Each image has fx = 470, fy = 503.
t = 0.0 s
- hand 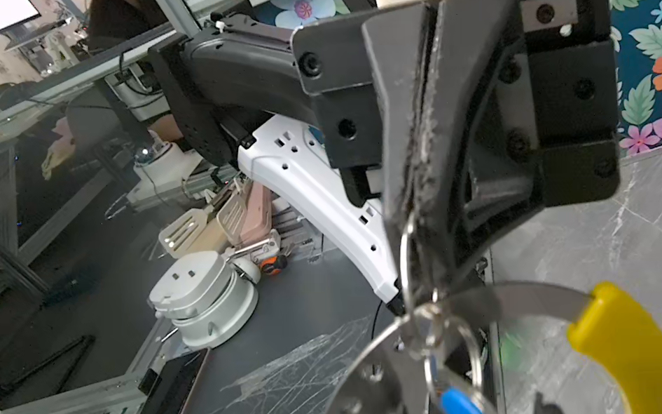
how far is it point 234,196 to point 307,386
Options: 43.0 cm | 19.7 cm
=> 43.0 cm
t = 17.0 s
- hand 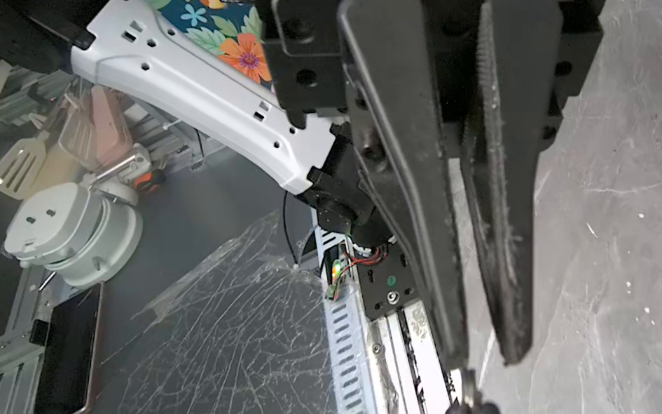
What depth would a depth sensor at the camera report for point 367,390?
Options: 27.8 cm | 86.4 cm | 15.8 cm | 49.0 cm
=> 49.0 cm
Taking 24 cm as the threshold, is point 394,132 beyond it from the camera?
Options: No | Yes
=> No
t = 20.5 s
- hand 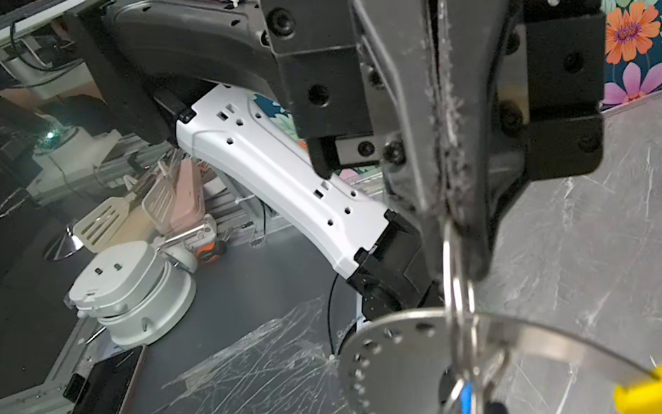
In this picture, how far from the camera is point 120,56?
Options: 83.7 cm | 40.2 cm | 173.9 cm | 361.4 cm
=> 40.2 cm
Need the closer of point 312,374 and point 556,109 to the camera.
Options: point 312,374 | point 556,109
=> point 556,109
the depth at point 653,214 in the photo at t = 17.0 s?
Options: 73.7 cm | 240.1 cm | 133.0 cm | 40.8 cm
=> 40.8 cm
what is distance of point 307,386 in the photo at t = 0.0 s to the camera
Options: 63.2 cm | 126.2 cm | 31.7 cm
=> 63.2 cm
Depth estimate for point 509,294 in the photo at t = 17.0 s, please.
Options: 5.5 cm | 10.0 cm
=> 10.0 cm
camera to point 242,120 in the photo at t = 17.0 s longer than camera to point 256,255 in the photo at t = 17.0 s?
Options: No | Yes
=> No
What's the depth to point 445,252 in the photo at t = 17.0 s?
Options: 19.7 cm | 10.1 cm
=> 10.1 cm
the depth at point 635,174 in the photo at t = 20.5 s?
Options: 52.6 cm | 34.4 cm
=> 52.6 cm
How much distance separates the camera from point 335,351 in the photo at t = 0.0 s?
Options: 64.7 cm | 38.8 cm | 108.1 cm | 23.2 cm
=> 64.7 cm
